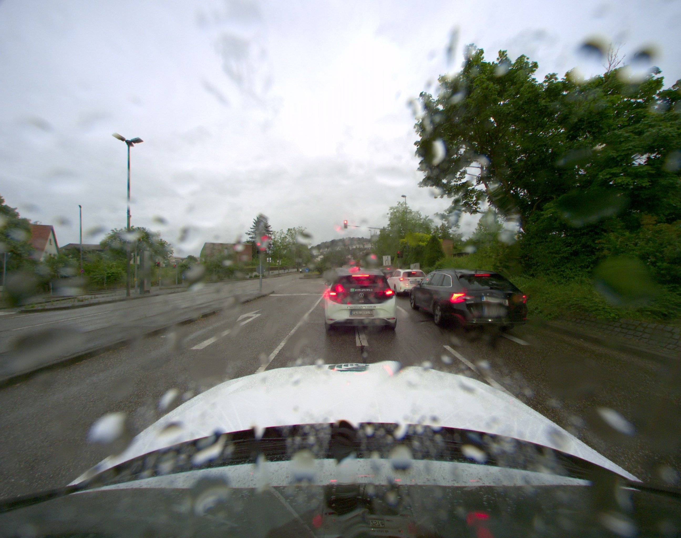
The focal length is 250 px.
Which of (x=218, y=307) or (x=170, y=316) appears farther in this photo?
(x=218, y=307)

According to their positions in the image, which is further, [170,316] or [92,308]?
[92,308]

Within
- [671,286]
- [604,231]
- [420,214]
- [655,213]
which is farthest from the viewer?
[420,214]

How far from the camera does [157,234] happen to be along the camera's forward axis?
73.8 meters

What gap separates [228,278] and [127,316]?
3445 cm

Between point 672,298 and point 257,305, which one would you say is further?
point 257,305

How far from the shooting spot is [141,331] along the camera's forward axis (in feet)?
19.7

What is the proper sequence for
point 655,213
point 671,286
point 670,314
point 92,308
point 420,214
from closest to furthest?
point 670,314 < point 671,286 < point 655,213 < point 92,308 < point 420,214

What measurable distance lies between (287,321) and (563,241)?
938 cm

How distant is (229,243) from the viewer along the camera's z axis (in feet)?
252

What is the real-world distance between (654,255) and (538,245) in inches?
119

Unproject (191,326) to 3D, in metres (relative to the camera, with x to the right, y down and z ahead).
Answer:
(-4.18, 1.60, 6.94)

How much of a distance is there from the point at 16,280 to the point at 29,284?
201 centimetres

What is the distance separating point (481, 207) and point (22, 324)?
809 inches

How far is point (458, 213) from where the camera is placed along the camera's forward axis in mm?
15689

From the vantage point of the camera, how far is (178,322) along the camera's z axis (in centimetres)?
702

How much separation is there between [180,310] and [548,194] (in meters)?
14.1

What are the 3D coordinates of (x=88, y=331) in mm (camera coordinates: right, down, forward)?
(-5989, 1484, 5950)

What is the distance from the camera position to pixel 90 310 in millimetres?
10620

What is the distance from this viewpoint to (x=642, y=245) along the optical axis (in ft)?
20.7

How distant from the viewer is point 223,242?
75980mm

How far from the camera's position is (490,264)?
37.9 ft

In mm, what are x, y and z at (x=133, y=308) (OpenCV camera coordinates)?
(-9056, 1738, 10886)
